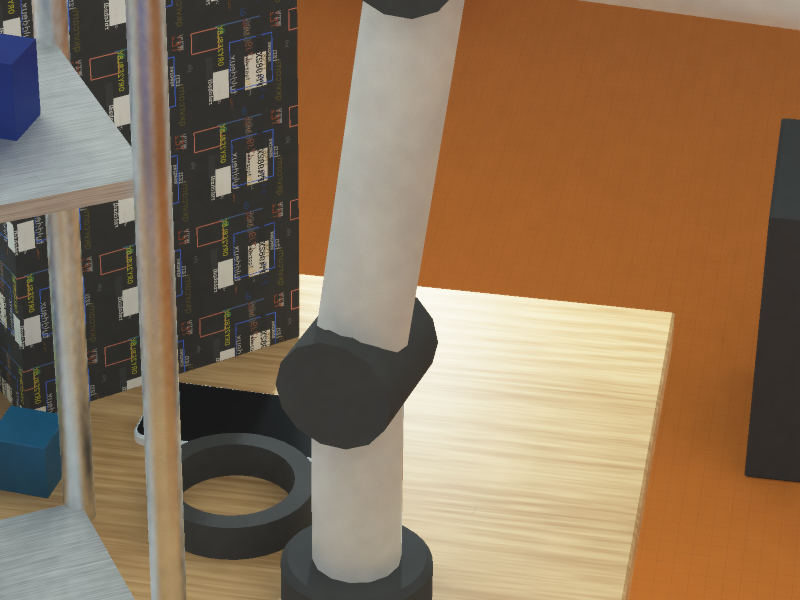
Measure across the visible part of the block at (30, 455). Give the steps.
Real span ≈ 5.4 cm
Opposite edges: (30, 494), (31, 409)
Apparent span = √((31 − 30)² + (494 − 409)²) = 85 px
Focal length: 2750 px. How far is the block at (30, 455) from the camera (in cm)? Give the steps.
Depth = focal length × real span ÷ apparent span = 2750 × 5.4 ÷ 85 = 174.7 cm
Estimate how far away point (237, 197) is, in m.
1.80
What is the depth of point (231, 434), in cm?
174.6
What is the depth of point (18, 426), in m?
1.72
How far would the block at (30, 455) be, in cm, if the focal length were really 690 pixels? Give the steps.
Depth = focal length × real span ÷ apparent span = 690 × 5.4 ÷ 85 = 43.8 cm
